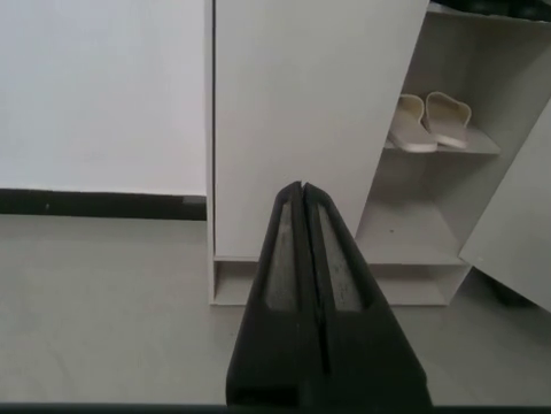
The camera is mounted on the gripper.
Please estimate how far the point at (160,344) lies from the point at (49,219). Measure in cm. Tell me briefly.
I'd say 32.2 centimeters.
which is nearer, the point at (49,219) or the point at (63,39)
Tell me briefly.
the point at (63,39)
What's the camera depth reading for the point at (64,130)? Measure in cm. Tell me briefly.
The camera is 58.0 centimeters from the point at (64,130).
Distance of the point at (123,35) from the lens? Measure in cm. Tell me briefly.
Estimated at 50.7 centimeters.
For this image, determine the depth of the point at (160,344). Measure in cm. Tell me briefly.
51.1 centimeters.
